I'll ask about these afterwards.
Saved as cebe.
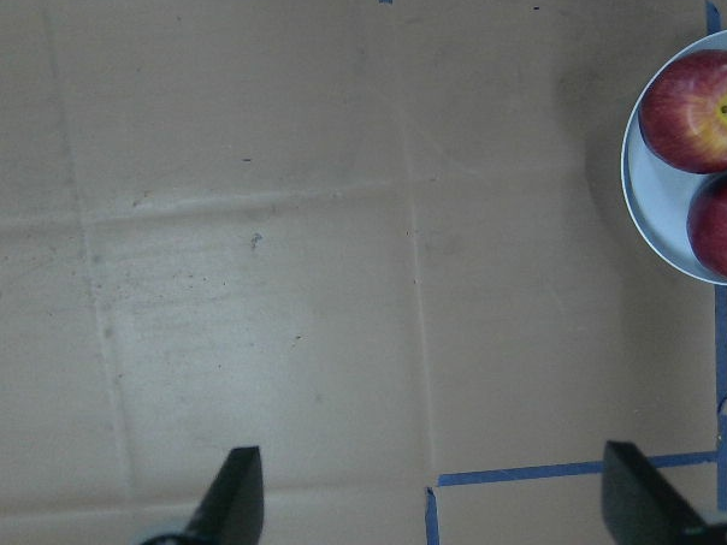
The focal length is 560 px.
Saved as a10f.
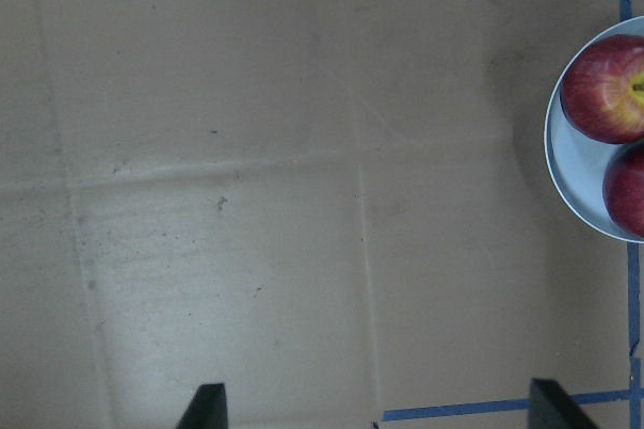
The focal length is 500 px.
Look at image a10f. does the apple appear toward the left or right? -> right
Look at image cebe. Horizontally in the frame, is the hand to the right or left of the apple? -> left
